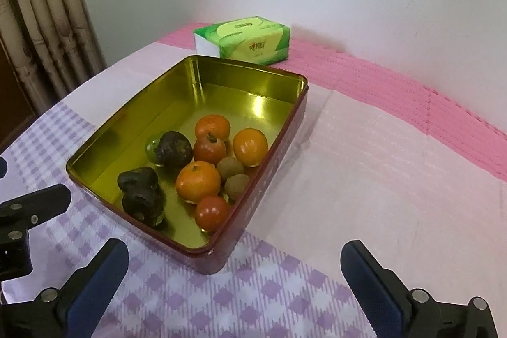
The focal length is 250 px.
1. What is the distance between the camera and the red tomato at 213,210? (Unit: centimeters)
approximately 20.1 cm
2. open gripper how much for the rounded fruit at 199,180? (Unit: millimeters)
approximately 39 mm
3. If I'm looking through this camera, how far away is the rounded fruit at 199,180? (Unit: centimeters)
approximately 21.4 cm
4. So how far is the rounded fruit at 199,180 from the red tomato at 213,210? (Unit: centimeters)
approximately 3.0 cm
